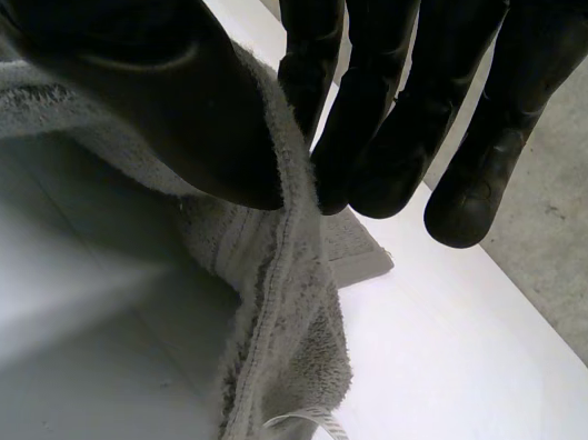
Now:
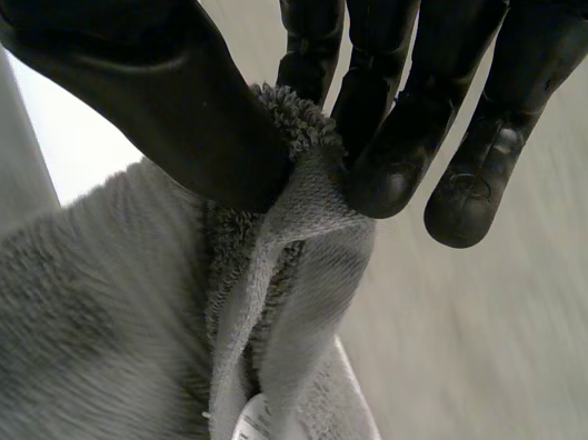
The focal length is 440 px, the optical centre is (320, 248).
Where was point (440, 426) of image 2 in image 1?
[554, 236]
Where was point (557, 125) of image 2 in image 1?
out of view
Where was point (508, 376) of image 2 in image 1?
out of view
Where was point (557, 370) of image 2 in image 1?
out of view
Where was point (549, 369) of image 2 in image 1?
out of view
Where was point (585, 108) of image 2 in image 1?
out of view
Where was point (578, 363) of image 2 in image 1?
out of view
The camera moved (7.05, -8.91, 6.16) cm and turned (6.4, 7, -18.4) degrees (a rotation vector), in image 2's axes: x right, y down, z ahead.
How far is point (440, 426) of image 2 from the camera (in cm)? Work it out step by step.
In image 1: (554, 236)
Lens distortion: small
Corrected for the turn = (554, 236) rotated by (-6.4, -7, 18.4) degrees = (477, 347)
Parallax in y = 347 - 426 = -79 px
Pixels from centre = 347 - 248 = 99 px
Depth = (focal length * move down - pixels from centre * move ahead) / parallax = (440 * (-8.91) - 99 * 6.16) / (-79) = (-3920.4 - 609.84) / (-79) = -4530.24 / (-79) = 57.3 cm
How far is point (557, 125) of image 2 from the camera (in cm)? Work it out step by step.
In image 1: out of view, so can't triangulate
Estimated depth: about 50.9 cm
